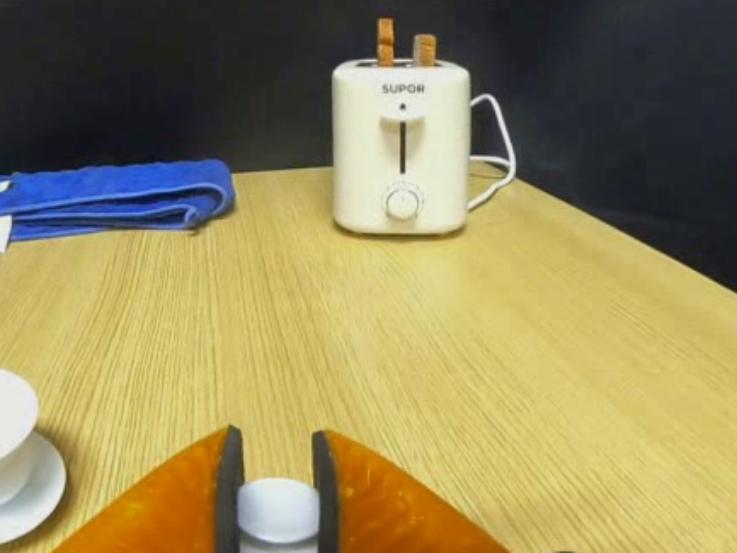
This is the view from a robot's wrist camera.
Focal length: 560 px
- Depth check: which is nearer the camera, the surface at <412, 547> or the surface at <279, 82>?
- The surface at <412, 547> is nearer the lens.
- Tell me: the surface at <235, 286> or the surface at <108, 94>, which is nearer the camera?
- Pretty sure it's the surface at <235, 286>.
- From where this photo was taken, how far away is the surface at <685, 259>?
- Approximately 717 mm.
